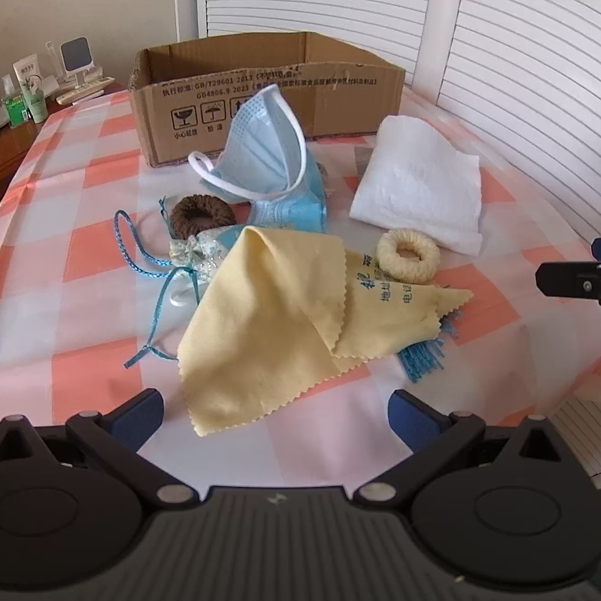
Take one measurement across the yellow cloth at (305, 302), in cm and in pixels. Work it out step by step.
True size ~ 7.8 cm
Edge pixels: (271, 228), (339, 376)
Size in the image = sqrt((339 - 271)**2 + (376 - 228)**2) = 163 px
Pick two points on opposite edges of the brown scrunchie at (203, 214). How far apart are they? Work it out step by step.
True size ~ 4.1 cm
Edge pixels: (169, 223), (229, 204)
Size in the image = sqrt((229 - 169)**2 + (223 - 204)**2) = 63 px
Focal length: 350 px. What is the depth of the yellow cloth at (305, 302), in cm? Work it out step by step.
Distance = focal length * true size / size in the image = 350 * 7.8 / 163 = 16.7 cm
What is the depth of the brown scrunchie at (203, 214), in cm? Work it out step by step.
Distance = focal length * true size / size in the image = 350 * 4.1 / 63 = 22.8 cm
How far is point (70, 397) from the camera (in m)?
0.155
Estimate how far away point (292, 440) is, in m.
0.146
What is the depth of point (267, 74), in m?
0.232
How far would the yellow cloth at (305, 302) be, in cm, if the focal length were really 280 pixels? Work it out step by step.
Distance = focal length * true size / size in the image = 280 * 7.8 / 163 = 13.4 cm
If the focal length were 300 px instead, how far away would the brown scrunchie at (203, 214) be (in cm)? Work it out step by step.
Distance = focal length * true size / size in the image = 300 * 4.1 / 63 = 19.5 cm
